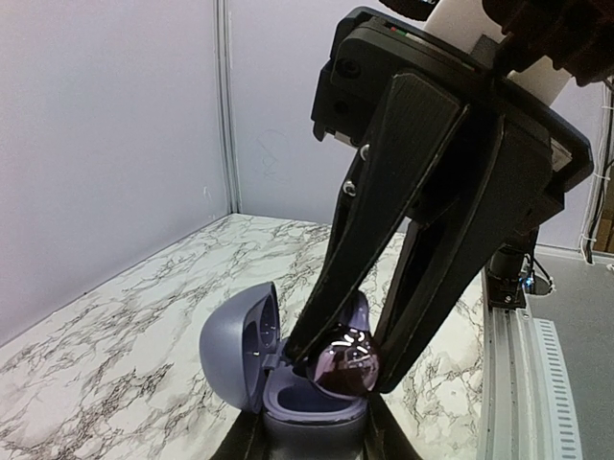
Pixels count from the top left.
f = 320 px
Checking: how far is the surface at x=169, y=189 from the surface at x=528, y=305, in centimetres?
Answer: 83.7 centimetres
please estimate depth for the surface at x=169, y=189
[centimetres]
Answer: 77.6 centimetres
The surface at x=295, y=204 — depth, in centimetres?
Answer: 93.6 centimetres
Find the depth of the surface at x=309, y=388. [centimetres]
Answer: 7.5 centimetres
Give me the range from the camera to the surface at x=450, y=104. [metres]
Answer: 0.075 metres
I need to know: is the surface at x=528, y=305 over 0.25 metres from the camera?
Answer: Yes
